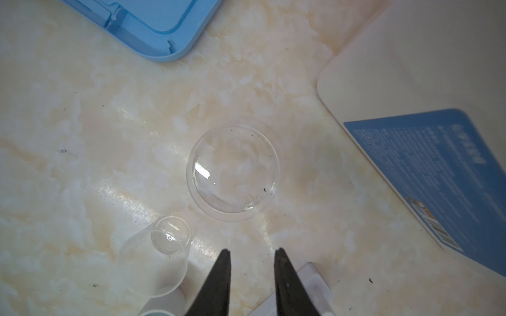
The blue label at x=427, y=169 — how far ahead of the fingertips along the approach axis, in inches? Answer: 1.9
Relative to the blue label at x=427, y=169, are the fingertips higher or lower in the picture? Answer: lower
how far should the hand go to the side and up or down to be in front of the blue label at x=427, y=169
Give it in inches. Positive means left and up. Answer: -5.1, +0.9
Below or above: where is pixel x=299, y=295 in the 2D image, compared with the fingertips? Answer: below
